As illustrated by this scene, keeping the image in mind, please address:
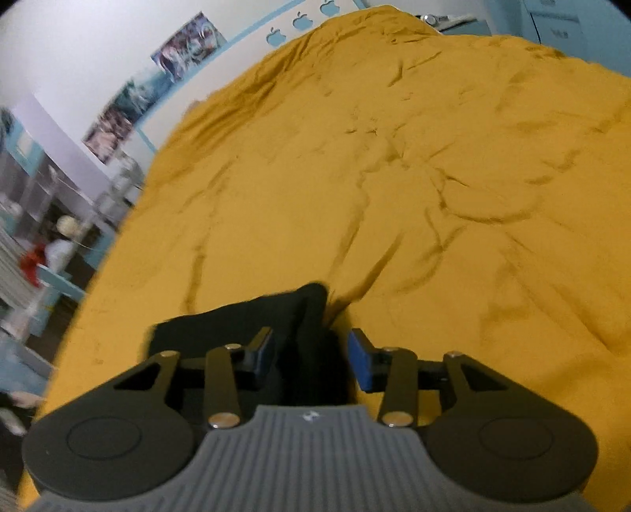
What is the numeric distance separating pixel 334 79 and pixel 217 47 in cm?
98.7

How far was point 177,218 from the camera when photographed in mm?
850

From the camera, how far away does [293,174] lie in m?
0.512

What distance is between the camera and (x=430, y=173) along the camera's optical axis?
11.68 inches

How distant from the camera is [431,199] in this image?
26.9cm

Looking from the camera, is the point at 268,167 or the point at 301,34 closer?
the point at 268,167

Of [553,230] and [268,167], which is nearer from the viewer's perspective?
[553,230]

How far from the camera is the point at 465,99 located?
356 mm

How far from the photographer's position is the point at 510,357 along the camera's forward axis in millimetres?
136

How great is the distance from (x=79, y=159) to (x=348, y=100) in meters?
2.108

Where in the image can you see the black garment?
(276, 315)

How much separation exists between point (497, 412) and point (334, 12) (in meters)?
1.791

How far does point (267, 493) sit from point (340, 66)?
1236 mm

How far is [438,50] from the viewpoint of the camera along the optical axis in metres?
0.579

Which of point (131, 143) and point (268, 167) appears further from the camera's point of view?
point (131, 143)

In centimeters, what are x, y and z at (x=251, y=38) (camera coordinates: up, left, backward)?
(127.6, 33.2, -127.8)

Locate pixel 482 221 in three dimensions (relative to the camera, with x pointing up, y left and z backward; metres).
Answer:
(0.038, -0.143, -0.216)

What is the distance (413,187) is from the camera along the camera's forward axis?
0.299m

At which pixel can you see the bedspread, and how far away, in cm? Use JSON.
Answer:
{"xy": [434, 177], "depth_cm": 28.8}
